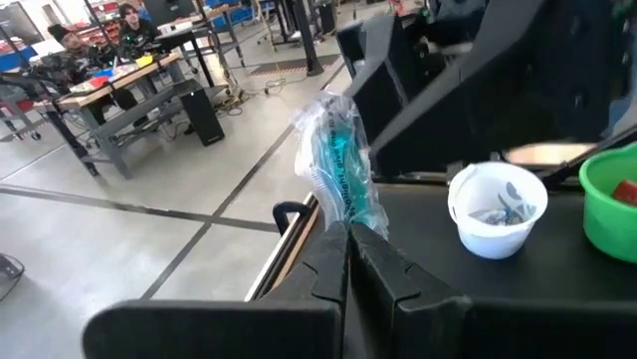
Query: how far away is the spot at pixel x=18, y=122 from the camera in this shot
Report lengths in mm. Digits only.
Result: 5148
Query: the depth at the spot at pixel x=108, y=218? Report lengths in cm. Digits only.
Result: 274.3
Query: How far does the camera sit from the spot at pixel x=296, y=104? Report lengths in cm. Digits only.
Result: 383.6
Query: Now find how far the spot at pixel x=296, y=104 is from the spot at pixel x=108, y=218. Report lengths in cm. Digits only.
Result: 225.0
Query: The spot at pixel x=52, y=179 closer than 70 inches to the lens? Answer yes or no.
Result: no
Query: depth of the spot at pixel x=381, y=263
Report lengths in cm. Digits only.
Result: 7.4
